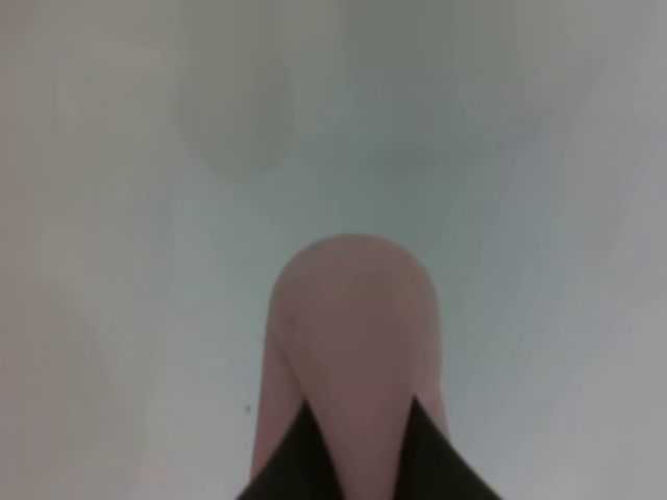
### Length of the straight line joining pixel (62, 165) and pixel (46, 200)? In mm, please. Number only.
17

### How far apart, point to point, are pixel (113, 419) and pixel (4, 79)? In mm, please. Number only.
157

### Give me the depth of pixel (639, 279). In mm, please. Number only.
290

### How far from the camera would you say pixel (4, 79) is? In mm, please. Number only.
275

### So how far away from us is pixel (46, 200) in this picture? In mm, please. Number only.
281

